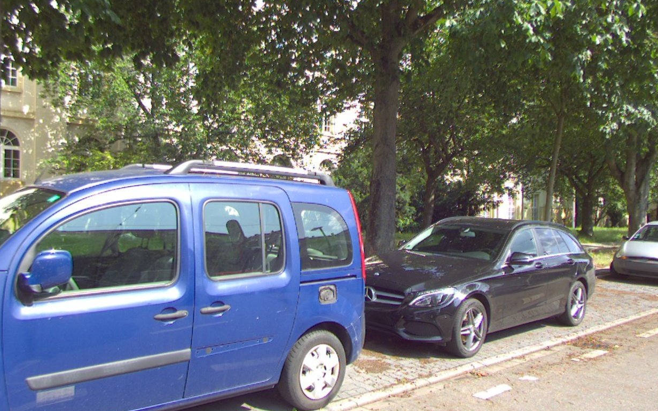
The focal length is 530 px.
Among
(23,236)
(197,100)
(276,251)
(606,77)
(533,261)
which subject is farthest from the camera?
(606,77)

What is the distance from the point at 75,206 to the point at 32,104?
23983 millimetres

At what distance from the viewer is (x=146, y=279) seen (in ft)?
12.4

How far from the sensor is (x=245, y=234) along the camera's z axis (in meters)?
5.56

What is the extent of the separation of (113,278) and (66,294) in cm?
39

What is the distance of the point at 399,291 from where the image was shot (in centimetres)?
610

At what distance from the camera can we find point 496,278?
6450 millimetres

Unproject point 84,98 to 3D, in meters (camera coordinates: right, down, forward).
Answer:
(-11.93, -5.03, 24.82)

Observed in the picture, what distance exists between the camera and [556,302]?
8393 millimetres

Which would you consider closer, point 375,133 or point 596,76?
point 375,133

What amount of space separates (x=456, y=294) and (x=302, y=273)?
2.45m

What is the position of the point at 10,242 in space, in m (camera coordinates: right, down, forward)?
(-1.67, 0.18, 2.62)

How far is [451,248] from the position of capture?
8.27 meters

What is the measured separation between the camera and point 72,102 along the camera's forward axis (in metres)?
24.4

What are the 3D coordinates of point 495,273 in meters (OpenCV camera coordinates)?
(1.87, 0.75, 6.25)

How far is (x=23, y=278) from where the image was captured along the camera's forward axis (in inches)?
104

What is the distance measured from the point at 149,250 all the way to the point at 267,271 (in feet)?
3.58

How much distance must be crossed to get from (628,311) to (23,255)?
9.35 metres

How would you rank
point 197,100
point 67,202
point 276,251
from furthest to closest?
point 197,100, point 276,251, point 67,202

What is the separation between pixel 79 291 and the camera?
4301mm

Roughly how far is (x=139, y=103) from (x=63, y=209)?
22.2 metres

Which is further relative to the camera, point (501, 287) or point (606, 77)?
point (606, 77)

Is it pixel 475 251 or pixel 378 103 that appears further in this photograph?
pixel 378 103
